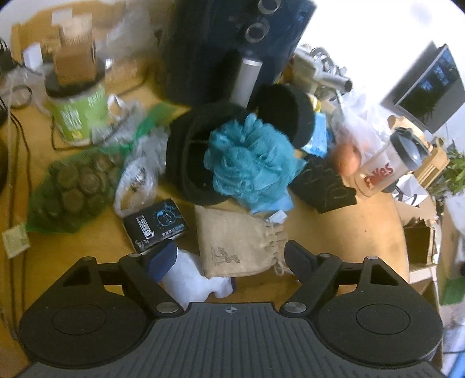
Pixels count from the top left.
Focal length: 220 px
Input: Determine if the small black box seen at [155, 227] sits right or left of the burlap drawstring pouch seen at [235, 244] in the picture.
Output: left
Input: Versus the blue bath pouf seen at [250, 160], is the small black box seen at [155, 227] further right or further left in the image?
Output: left
Input: Given the location of the blue bath pouf seen at [250, 160], what camera-frame translation (left/right, up/down, forward/back) would bring the white cloth seen at [192, 276] to it?
Output: 64 millimeters right, then 127 millimeters up, then 42 millimeters forward
